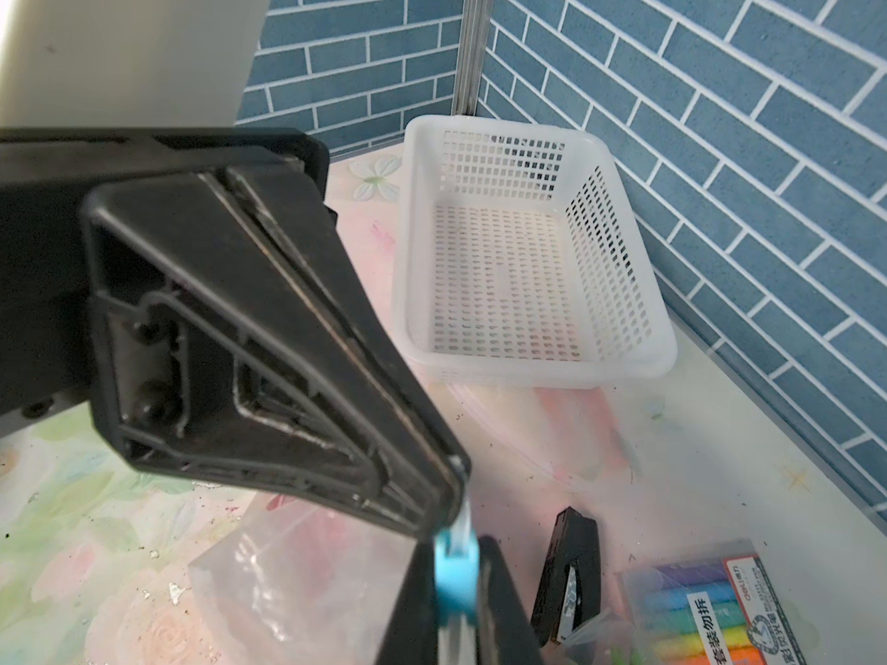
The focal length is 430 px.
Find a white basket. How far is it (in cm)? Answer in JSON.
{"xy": [526, 298], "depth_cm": 55.3}
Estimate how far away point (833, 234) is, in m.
0.42
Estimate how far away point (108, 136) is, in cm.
9.0
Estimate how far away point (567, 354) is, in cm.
51.0
